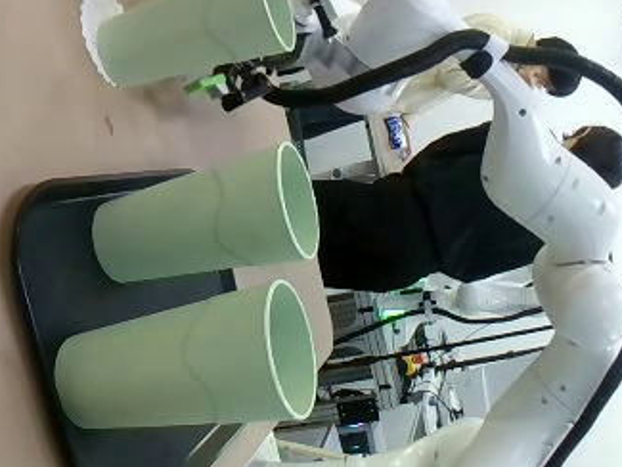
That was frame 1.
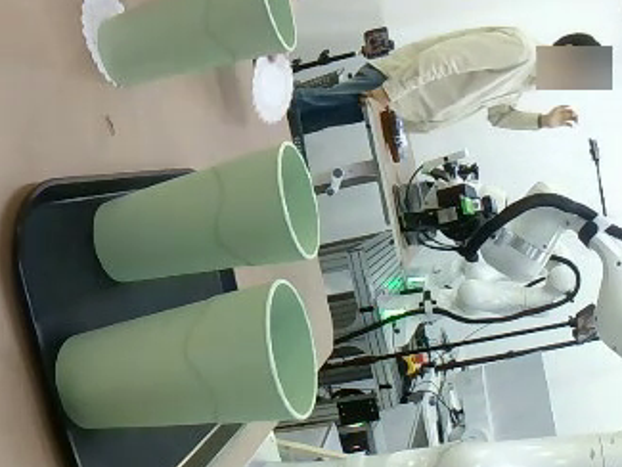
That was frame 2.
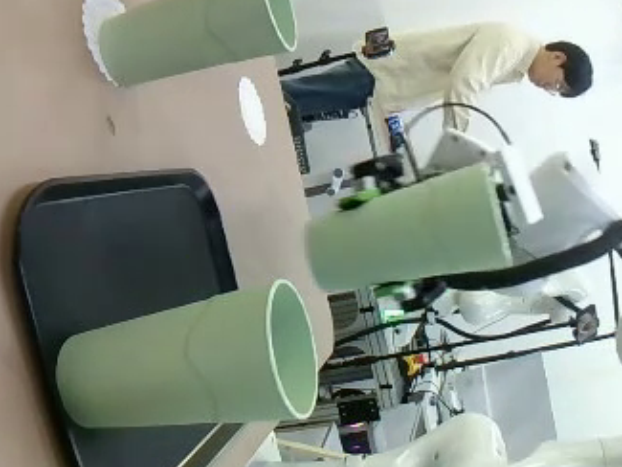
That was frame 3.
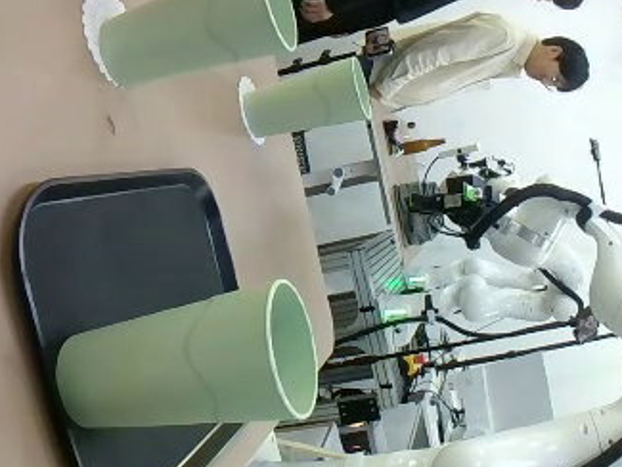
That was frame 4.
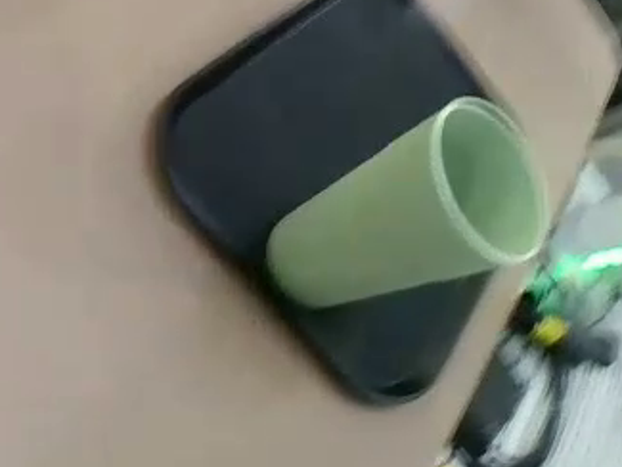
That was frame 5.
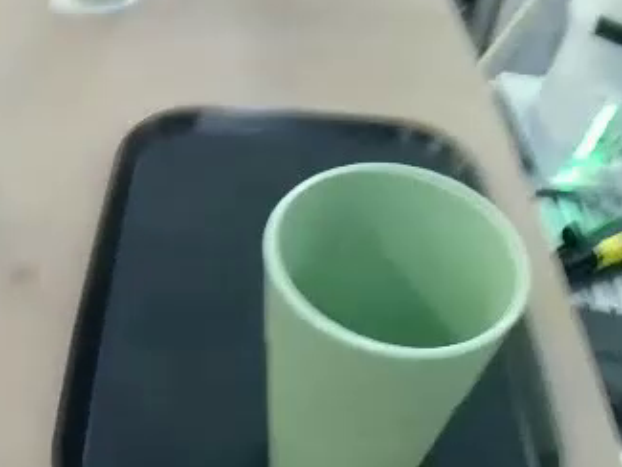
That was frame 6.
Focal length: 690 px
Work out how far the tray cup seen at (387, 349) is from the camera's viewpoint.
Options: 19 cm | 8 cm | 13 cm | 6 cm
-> 19 cm
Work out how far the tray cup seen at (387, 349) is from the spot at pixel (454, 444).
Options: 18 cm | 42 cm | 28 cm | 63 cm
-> 18 cm
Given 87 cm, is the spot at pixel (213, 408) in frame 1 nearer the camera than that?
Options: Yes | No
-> Yes
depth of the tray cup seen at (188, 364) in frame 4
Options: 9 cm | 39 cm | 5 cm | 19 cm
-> 39 cm
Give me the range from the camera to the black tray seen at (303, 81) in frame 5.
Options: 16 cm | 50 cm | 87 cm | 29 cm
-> 50 cm
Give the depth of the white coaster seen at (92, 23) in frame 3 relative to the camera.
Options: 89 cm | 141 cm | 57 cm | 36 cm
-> 57 cm
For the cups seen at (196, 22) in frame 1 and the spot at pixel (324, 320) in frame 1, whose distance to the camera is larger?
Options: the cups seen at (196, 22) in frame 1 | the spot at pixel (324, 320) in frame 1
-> the spot at pixel (324, 320) in frame 1
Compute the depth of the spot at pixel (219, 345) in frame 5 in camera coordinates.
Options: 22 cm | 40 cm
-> 40 cm
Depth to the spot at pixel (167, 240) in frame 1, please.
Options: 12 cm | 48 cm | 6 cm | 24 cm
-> 48 cm
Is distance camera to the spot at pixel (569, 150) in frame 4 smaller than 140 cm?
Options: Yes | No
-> No
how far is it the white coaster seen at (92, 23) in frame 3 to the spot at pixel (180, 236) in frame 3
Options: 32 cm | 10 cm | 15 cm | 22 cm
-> 22 cm
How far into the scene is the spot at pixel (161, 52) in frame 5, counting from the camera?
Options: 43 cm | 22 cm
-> 43 cm
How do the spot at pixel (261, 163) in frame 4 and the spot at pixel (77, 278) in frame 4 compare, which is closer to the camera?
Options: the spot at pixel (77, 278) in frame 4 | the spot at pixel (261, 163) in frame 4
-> the spot at pixel (77, 278) in frame 4
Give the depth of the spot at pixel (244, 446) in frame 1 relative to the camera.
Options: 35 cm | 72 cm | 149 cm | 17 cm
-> 72 cm
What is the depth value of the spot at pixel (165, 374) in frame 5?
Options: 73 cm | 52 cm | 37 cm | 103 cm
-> 37 cm
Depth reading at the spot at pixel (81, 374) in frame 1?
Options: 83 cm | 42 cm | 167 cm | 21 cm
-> 42 cm
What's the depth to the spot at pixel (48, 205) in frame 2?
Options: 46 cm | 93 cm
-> 46 cm
